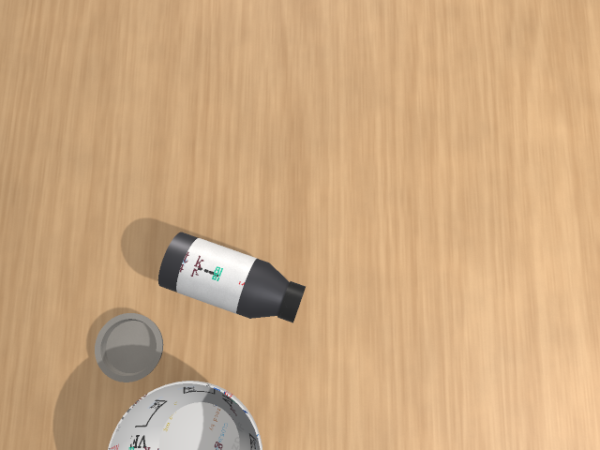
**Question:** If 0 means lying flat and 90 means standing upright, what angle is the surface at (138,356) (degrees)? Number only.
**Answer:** 0

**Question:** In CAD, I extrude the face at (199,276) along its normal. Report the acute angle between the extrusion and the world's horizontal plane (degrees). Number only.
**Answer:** 75

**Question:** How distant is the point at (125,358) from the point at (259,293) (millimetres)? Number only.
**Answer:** 128

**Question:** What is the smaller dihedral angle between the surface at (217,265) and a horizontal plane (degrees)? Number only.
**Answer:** 16

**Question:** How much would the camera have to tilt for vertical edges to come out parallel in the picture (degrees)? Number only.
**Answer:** 79

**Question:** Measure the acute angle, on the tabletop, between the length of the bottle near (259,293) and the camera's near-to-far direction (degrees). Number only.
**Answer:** 73

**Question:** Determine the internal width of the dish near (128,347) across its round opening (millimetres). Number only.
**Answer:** 44

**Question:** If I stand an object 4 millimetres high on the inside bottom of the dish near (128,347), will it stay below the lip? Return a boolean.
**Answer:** true

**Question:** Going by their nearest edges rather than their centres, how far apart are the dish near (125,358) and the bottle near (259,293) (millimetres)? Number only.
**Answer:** 29

